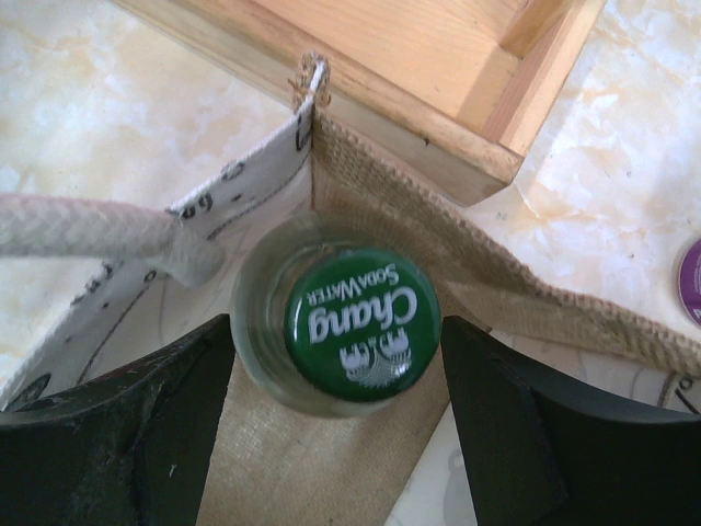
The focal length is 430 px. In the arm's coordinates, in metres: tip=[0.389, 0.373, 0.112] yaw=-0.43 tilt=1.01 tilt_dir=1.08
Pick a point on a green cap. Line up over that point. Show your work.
Green cap: pixel (362, 323)
Where the gripper would land: (339, 324)
Gap right in the image ≈ -0.004 m
Gap up in the image ≈ 0.000 m
Image right, in the arm's axes = (cos(yaw), sin(yaw)) = (cos(-0.43), sin(-0.43)) = (0.909, -0.417)
Image up, in the arm's axes = (-sin(yaw), cos(yaw)) = (0.417, 0.909)
Move = gap right × image right + gap up × image up = -0.004 × (0.909, -0.417) + 0.000 × (0.417, 0.909) = (-0.004, 0.002) m
Goal = tip + move = (0.389, 0.373) + (-0.004, 0.002) = (0.385, 0.375) m
Distance to move = √((-0.004)² + 0.002²) = 0.004 m
Lined up already (within 0.02 m)? 0.004 < 0.02, so yes
